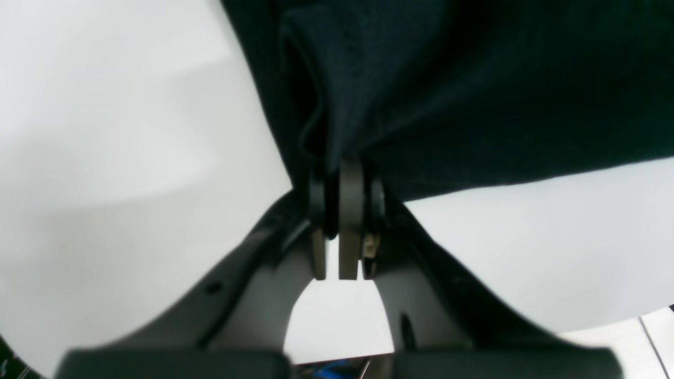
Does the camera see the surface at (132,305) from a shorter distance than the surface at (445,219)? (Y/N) N
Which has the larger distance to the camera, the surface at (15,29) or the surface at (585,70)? The surface at (15,29)
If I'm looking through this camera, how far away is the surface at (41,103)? 14.2 centimetres
